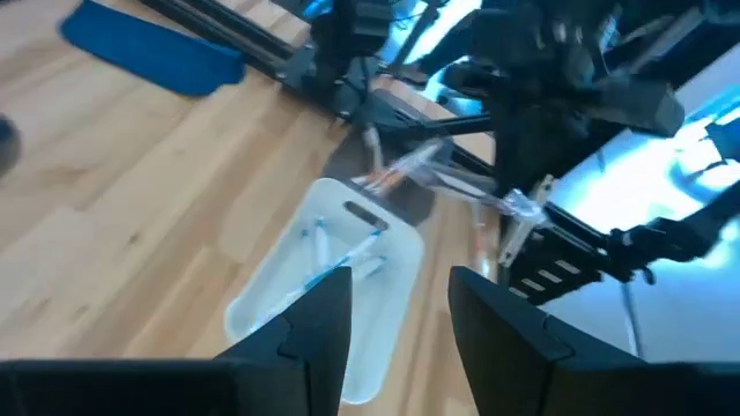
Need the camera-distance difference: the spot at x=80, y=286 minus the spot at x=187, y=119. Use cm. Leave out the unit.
-14
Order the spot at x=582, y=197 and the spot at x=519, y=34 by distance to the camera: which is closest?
spot at x=519, y=34
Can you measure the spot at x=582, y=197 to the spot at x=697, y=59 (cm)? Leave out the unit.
247
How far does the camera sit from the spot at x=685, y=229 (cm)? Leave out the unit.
57
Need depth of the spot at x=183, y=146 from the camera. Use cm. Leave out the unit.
44
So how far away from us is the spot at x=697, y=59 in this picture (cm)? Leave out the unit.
40
